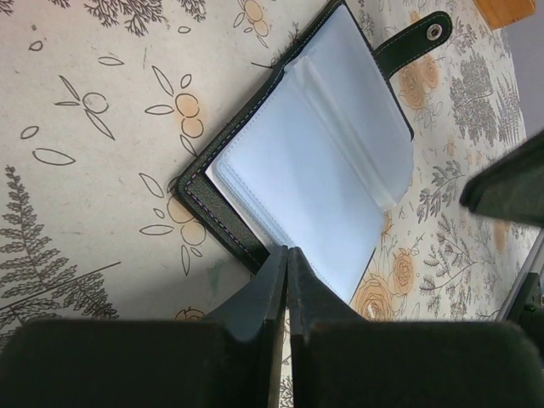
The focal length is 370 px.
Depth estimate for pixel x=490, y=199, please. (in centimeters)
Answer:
It's 13.2 cm away.
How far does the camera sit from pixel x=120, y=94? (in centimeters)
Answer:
Somewhere near 11.7 cm.
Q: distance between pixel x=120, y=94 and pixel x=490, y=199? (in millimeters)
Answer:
Roughly 134 mm in a straight line.
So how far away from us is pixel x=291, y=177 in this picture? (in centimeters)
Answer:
Looks like 15.3 cm.
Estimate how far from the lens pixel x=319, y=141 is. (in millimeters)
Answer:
Depth: 167 mm.
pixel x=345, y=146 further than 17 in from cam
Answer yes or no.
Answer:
No
